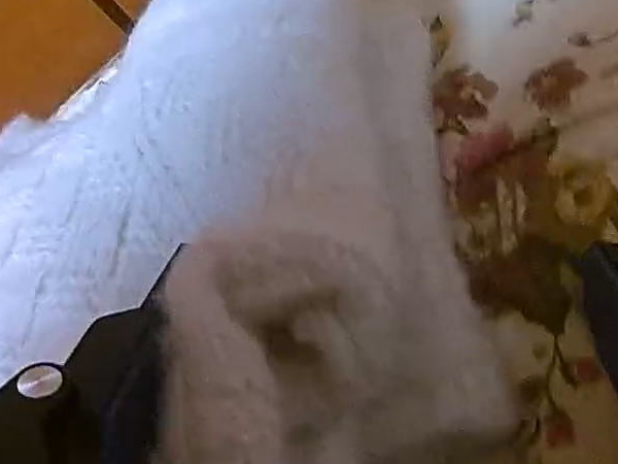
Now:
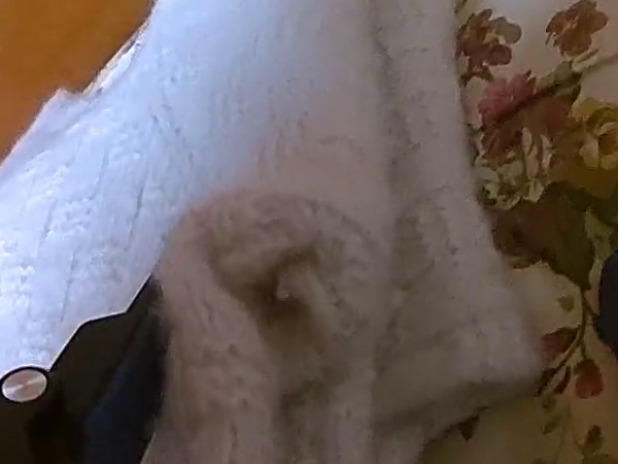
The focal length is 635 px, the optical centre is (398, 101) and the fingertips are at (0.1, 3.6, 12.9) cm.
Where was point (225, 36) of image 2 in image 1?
[220, 72]
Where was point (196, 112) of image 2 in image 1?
[188, 148]
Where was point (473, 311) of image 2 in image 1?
[450, 360]
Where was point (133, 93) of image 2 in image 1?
[109, 123]
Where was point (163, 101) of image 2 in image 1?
[147, 135]
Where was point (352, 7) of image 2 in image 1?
[351, 52]
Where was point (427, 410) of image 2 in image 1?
[398, 461]
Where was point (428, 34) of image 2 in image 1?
[409, 86]
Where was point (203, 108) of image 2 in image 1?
[197, 144]
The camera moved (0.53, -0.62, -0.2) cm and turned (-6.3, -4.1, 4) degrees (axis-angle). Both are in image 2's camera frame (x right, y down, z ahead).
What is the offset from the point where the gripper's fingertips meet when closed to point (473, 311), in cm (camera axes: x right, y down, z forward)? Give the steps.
Match in image 1: (450, 360)
Lens distortion: too large to triangulate
Depth ≈ 12.3 cm
Right of the camera ≈ 1.5 cm
Down from the camera ≈ 4.3 cm
Offset = (right, down, depth) - fingertips = (1.5, 4.3, 12.3) - (0.1, 3.6, 12.9) = (1.4, 0.7, -0.6) cm
Is that point where the fingertips would close? yes
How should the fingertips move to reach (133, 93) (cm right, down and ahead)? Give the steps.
Match in image 1: (109, 123)
Lens distortion: too large to triangulate
Depth ≈ 18.0 cm
Right of the camera ≈ -8.0 cm
Down from the camera ≈ -0.2 cm
Offset = (right, down, depth) - fingertips = (-8.0, -0.2, 18.0) - (0.1, 3.6, 12.9) = (-8.1, -3.8, 5.1) cm
Is that point where the fingertips would close? no
